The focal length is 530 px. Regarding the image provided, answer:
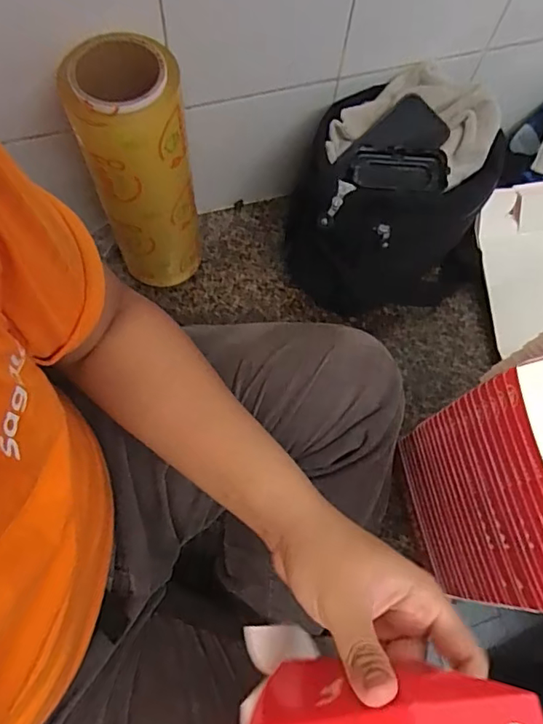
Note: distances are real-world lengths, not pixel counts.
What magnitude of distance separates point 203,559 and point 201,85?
0.555 metres

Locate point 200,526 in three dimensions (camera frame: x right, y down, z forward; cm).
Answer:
(-7.4, 17.1, 55.8)

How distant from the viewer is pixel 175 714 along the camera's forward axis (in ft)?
1.440

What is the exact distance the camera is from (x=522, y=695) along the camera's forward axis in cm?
25.3

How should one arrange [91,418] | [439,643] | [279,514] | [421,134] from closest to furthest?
[439,643] < [279,514] < [91,418] < [421,134]

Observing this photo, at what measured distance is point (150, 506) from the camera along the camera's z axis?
499mm

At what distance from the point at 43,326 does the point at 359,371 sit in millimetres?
302

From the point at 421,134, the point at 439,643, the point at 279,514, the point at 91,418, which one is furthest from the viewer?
the point at 421,134

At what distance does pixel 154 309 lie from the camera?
454 mm

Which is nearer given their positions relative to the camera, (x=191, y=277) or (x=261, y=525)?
(x=261, y=525)

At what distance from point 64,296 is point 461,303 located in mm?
599

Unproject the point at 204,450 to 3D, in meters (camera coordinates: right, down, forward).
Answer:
(-0.049, 0.064, 0.386)

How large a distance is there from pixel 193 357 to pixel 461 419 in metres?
0.239

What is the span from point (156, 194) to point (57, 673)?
44.6 centimetres

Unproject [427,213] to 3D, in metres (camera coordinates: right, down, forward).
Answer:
(0.173, -0.165, 0.593)

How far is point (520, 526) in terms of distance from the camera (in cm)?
40.7

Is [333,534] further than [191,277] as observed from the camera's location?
No

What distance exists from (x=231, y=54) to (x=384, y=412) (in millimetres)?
419

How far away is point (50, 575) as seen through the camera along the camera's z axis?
0.334 meters

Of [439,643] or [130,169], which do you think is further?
[130,169]

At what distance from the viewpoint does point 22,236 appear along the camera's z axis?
303 mm

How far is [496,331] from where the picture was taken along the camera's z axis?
2.442ft

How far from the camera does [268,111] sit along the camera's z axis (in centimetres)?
69.7
